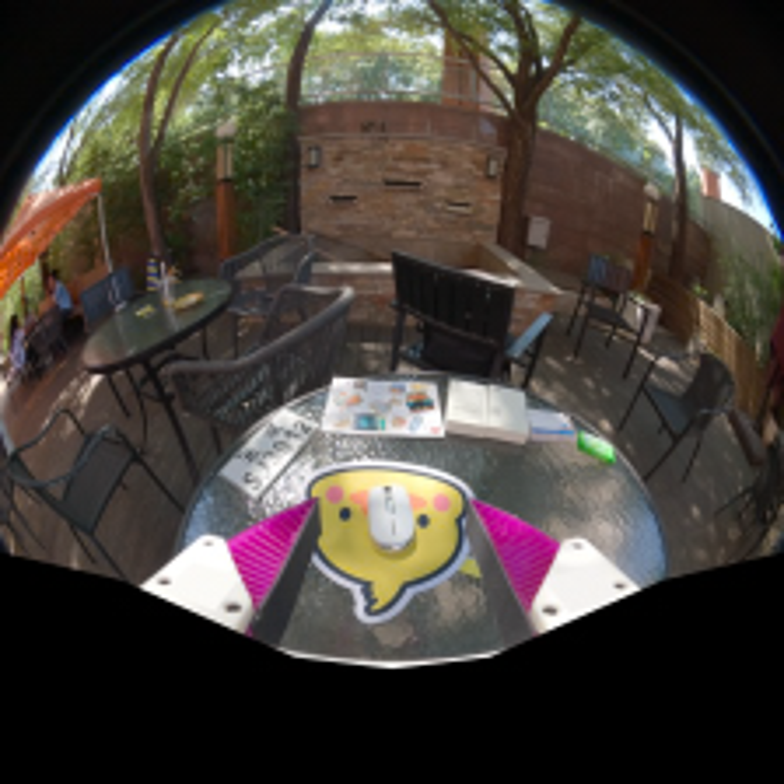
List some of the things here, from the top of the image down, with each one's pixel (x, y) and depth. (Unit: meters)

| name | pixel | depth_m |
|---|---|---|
| black metal chair | [607, 285] | 2.119 |
| black metal chair | [463, 320] | 1.013 |
| colorful printed paper | [355, 404] | 0.565 |
| open white book | [481, 411] | 0.531 |
| blue white booklet | [544, 425] | 0.526 |
| round glass table | [568, 495] | 0.416 |
| white computer mouse | [390, 512] | 0.361 |
| yellow bird mouse pad | [390, 533] | 0.341 |

